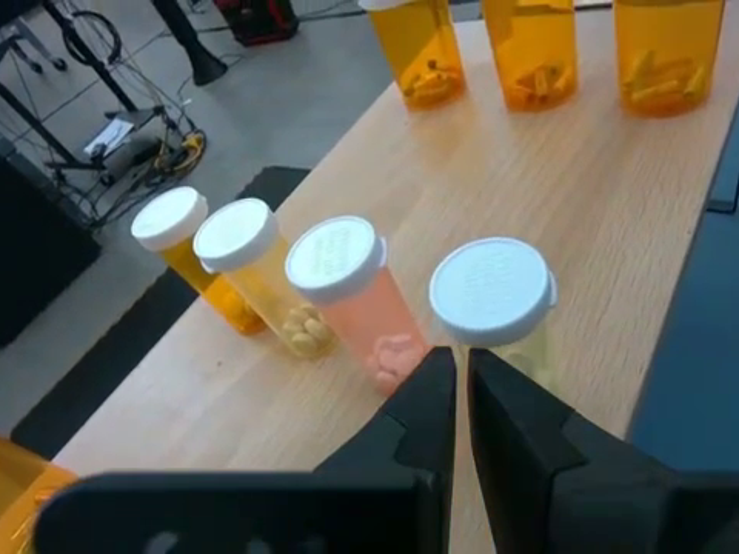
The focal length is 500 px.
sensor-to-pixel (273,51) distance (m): 3.40
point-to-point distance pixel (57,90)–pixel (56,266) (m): 1.79
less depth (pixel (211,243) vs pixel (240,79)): pixel (211,243)
